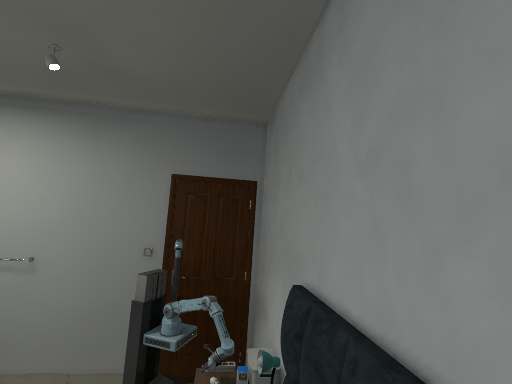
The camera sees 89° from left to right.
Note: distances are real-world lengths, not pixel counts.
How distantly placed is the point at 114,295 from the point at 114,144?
4.906 ft

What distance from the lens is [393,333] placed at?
647 mm

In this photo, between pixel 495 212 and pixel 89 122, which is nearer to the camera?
pixel 495 212

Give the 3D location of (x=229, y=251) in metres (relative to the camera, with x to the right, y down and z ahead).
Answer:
(-0.276, 0.620, 2.735)

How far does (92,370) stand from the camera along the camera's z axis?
2.445 m

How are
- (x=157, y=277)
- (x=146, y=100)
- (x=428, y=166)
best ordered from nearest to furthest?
1. (x=428, y=166)
2. (x=157, y=277)
3. (x=146, y=100)

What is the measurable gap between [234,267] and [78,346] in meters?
1.602

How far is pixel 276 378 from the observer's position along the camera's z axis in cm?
156.4

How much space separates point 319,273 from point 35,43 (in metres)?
2.296

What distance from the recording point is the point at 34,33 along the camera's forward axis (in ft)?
5.433

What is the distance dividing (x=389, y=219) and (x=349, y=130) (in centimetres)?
40.1

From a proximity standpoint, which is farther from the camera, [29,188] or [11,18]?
[29,188]

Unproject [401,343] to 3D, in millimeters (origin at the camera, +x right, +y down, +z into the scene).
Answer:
(342, 356, 617)

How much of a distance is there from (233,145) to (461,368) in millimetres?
2594

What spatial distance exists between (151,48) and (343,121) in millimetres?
1418

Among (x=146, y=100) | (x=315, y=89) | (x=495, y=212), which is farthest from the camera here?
(x=146, y=100)

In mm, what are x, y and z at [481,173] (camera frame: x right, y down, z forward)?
(395, -32, 459)

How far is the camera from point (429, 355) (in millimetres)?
536

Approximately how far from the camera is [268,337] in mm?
2018

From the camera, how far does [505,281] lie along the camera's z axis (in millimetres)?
407

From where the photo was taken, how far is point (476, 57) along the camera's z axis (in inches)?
19.13

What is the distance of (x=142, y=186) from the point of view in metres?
2.676

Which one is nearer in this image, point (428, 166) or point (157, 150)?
point (428, 166)
